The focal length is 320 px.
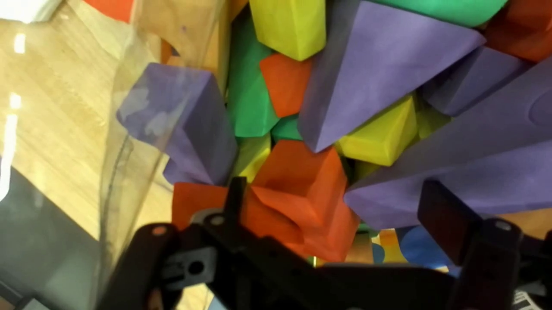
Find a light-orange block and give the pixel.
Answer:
(185,26)

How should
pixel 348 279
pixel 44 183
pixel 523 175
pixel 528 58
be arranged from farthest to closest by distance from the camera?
pixel 44 183, pixel 528 58, pixel 523 175, pixel 348 279

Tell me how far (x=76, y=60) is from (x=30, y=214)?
0.637 feet

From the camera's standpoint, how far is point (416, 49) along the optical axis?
0.148 metres

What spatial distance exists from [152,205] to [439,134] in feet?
0.902

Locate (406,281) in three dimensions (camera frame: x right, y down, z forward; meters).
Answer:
(0.036, 0.035, 0.088)

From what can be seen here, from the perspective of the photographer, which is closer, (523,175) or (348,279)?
(348,279)

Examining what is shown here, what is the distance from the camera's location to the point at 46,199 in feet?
1.101

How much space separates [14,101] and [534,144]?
378mm

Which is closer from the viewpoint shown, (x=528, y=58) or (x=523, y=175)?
(x=523, y=175)

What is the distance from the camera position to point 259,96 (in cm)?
17.8

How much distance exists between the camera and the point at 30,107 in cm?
28.8

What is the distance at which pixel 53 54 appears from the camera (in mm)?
263

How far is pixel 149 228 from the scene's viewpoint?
10.4cm

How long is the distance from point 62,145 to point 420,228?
12.48 inches

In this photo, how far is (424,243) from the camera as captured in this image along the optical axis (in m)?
0.192

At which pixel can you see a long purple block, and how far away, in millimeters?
(453, 172), 146 millimeters

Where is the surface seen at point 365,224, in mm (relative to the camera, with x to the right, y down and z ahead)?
(58, 46, 208)

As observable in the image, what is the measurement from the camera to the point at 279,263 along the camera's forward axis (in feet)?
0.280
